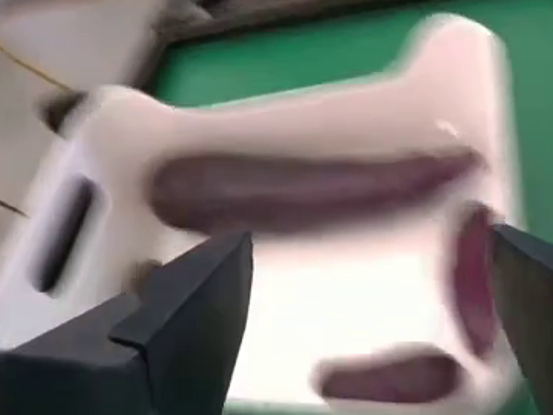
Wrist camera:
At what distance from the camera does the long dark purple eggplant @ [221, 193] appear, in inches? 9.4
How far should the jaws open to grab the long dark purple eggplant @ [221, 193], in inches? 1.2
